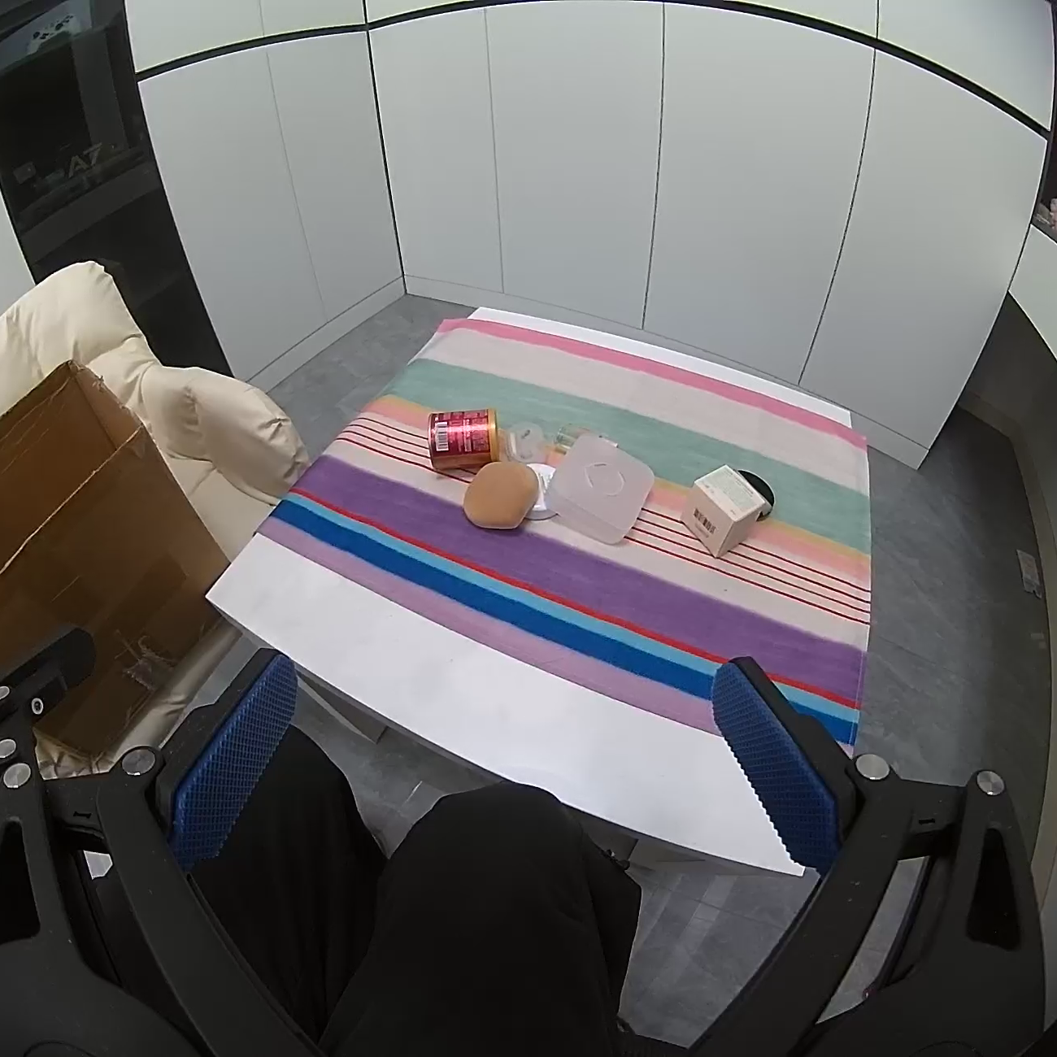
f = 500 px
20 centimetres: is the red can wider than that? No.
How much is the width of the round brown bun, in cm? It's about 5.7 centimetres across.
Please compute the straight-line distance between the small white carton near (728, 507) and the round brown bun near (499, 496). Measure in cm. Around 19.8 centimetres, point to point.
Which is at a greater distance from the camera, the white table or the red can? The more distant is the red can.
